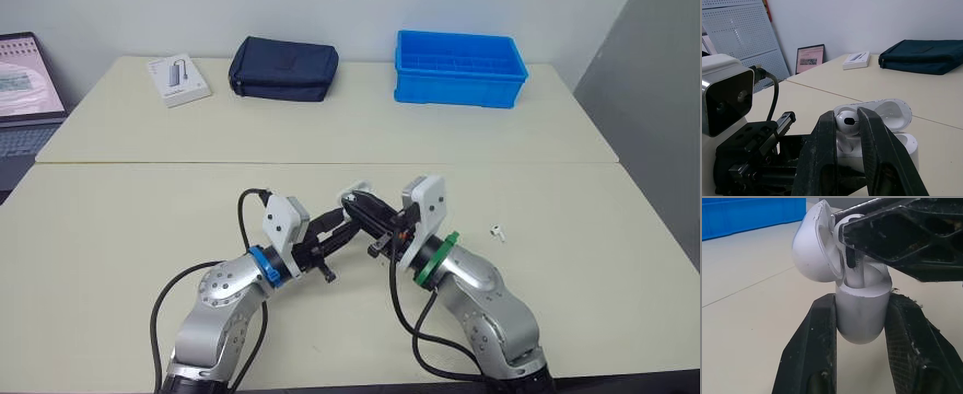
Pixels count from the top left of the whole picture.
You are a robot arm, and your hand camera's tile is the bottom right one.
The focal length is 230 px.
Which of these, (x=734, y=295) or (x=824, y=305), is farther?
(x=734, y=295)

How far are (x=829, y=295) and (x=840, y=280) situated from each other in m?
0.011

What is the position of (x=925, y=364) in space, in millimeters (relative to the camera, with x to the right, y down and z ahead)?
(24, 18, 59)

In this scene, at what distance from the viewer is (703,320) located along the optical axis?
0.239m

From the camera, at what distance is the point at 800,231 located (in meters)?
0.071

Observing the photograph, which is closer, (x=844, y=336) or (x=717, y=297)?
(x=844, y=336)

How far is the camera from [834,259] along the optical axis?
7.4cm

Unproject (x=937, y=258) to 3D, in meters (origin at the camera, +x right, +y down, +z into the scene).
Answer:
(0.032, -0.011, 0.068)

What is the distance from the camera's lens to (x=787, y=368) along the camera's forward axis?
2.48 inches

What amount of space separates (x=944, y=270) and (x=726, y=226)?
1.646 ft

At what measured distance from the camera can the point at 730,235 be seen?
478 mm

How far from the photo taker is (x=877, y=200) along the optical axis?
0.073m

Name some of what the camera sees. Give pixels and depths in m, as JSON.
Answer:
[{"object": "open case", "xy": [858, 311], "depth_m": 0.079}]

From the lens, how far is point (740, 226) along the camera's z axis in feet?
1.642

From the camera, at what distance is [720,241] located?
0.447 meters

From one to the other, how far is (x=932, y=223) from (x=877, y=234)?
0.65 inches

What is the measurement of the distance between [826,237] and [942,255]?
36mm

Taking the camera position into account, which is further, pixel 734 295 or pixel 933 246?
pixel 734 295
